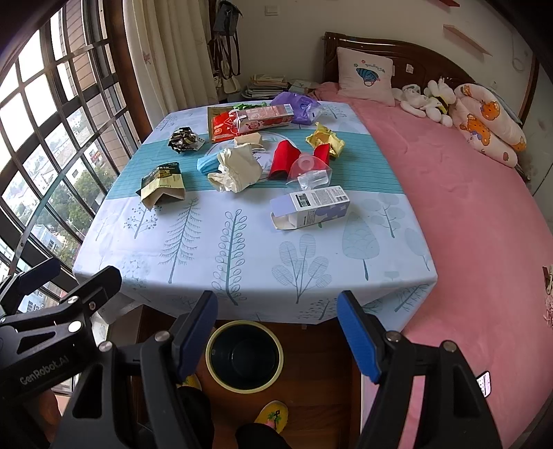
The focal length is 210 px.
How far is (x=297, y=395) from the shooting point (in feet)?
2.19

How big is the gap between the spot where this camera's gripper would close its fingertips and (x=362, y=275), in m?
0.17

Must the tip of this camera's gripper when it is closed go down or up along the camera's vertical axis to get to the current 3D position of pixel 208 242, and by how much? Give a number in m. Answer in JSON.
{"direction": "up", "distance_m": 0.030}

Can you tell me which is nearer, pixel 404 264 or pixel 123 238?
pixel 404 264

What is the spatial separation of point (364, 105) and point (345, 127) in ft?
2.17

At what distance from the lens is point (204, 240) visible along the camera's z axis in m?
0.30

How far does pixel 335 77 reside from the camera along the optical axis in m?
1.08

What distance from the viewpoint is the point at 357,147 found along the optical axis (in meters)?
0.44

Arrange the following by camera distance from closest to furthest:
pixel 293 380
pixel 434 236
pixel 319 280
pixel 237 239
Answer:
pixel 319 280 < pixel 237 239 < pixel 434 236 < pixel 293 380

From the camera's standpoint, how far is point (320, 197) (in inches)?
11.69

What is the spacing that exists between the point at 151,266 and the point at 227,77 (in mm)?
1172

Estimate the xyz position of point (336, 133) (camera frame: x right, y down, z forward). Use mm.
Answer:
(150, -266, 476)

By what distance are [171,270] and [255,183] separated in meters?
0.20

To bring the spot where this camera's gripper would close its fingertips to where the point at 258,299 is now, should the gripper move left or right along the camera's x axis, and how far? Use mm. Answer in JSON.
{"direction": "left", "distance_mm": 27}

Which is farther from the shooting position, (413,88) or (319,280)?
(413,88)

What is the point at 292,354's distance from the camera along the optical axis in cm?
76.5

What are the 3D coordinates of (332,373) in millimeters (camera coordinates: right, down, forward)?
(225, 555, 711)

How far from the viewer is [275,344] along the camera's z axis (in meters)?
0.60

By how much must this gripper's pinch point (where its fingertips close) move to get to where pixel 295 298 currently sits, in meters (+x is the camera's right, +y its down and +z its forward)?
(0.022, 0.044, 0.141)

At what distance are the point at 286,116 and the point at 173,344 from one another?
510 millimetres

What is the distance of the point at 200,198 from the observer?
352mm

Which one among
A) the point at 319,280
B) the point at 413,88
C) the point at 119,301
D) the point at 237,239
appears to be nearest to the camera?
the point at 319,280

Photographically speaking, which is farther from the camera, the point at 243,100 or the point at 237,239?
the point at 243,100

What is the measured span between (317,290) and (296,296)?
29 mm

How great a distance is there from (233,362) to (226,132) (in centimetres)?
80.7

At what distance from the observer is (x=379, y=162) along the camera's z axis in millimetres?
406

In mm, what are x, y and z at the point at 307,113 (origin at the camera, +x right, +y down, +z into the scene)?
(79, -329, 484)
